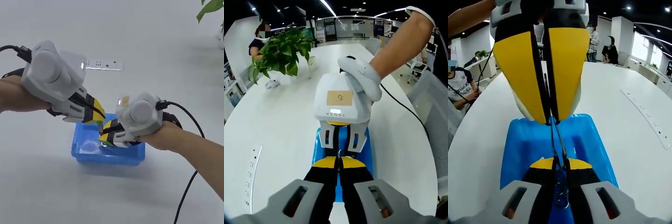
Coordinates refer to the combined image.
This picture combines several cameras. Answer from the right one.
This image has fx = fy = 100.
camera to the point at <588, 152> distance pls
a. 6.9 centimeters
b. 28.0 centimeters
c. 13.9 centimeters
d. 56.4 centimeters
c

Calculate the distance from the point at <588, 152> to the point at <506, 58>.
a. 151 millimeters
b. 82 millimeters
a

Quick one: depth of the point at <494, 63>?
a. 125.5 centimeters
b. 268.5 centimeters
b

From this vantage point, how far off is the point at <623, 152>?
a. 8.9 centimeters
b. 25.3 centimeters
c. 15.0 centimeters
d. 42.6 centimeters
c

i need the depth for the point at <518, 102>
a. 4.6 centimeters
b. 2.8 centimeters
a

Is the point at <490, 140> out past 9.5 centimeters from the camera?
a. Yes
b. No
a

